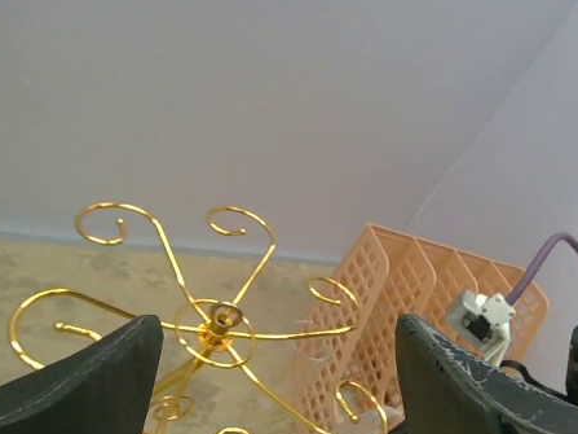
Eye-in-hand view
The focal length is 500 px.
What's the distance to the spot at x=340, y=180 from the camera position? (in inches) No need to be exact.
38
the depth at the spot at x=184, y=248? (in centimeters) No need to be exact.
90
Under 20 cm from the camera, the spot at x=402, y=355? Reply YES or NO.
YES
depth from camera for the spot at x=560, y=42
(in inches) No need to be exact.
35
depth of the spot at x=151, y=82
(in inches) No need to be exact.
27
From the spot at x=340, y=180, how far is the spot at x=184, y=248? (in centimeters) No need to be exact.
32
